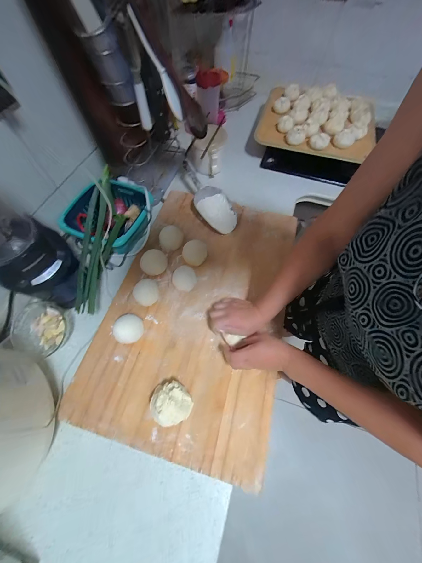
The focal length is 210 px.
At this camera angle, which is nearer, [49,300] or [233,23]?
[49,300]

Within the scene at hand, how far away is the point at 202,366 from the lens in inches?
17.40

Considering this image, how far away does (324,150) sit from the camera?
0.714 meters

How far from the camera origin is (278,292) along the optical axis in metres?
0.407

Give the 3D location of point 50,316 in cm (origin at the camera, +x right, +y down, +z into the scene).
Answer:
(-36.6, 8.2, 46.2)

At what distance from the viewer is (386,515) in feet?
2.977

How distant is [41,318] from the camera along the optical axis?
1.489ft

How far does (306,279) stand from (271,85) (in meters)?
1.206

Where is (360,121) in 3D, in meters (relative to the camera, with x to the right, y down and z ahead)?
(0.497, -0.533, 0.721)

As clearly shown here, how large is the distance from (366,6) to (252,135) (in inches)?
23.49

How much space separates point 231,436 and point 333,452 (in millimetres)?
1098

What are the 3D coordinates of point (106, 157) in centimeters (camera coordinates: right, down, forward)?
(-30.2, -35.3, 60.2)

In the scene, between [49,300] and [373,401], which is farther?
[49,300]

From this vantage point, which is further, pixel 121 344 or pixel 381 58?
pixel 381 58

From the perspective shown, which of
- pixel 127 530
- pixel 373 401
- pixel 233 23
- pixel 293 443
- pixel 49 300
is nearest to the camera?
pixel 373 401

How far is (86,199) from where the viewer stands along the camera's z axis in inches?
22.43

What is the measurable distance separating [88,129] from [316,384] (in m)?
0.737

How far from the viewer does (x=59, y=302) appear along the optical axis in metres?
0.476

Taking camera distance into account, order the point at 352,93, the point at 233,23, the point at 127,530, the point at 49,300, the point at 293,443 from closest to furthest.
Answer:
the point at 127,530 < the point at 49,300 < the point at 233,23 < the point at 352,93 < the point at 293,443

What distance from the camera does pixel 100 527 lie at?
1.117 ft

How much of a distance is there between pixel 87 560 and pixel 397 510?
4.295ft

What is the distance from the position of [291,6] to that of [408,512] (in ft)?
7.118

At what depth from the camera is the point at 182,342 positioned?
46.2cm
